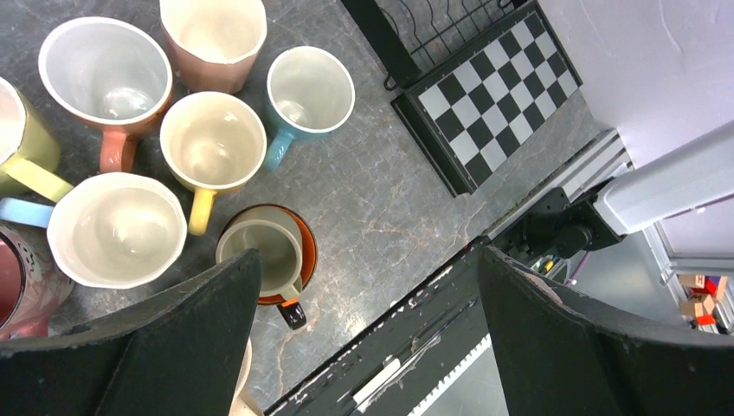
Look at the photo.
Q: Is my hand nearer to the blue cup @ (x=309, y=106) or to the pink cup @ (x=36, y=286)?
A: pink cup
Q: Teleop check — nudging the hand 0.48 m forward, would it still be short of the yellow cup @ (x=212, y=130)?
A: No
Q: Does the yellow cup @ (x=212, y=130) lie left or right of the jaws?
A: left
